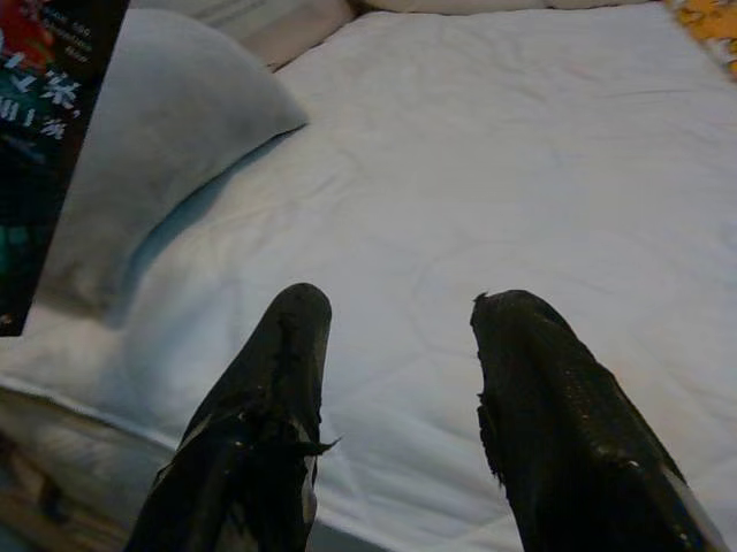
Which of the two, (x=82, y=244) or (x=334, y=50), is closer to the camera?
(x=82, y=244)

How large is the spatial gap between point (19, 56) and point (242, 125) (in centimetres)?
31.3

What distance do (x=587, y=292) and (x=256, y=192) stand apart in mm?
334

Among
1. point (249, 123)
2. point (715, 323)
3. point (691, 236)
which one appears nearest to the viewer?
point (715, 323)

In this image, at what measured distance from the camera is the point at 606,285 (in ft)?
1.204

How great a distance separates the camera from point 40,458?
1.457ft

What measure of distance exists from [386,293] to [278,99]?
324mm

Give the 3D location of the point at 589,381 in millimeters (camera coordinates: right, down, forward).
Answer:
(31, 15, 66)

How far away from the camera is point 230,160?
1.700 ft

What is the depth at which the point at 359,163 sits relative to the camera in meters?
0.538

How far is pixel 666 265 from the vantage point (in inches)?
14.91

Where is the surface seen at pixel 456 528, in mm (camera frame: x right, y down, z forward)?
(55, 158, 288)

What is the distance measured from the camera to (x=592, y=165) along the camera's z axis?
1.665ft

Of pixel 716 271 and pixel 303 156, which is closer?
pixel 716 271

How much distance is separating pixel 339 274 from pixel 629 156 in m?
0.361

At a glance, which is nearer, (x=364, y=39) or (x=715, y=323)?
(x=715, y=323)

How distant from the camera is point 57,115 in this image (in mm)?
229

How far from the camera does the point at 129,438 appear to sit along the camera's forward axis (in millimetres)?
371

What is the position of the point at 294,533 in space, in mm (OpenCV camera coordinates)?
(-11, 38, 68)

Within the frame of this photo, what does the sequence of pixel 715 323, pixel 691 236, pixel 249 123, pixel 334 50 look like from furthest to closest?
pixel 334 50 → pixel 249 123 → pixel 691 236 → pixel 715 323

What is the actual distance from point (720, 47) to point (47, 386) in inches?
38.87

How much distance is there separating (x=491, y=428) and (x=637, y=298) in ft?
1.064

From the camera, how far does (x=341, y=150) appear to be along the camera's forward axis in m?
0.566
